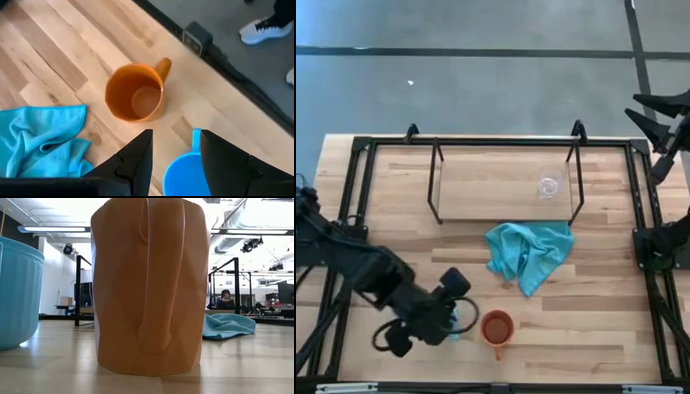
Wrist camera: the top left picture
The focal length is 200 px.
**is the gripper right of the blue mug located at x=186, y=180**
Nope

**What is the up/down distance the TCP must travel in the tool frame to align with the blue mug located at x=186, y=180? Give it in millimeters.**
139 millimeters down in the tool frame.

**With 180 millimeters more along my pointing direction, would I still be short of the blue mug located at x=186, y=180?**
Nope

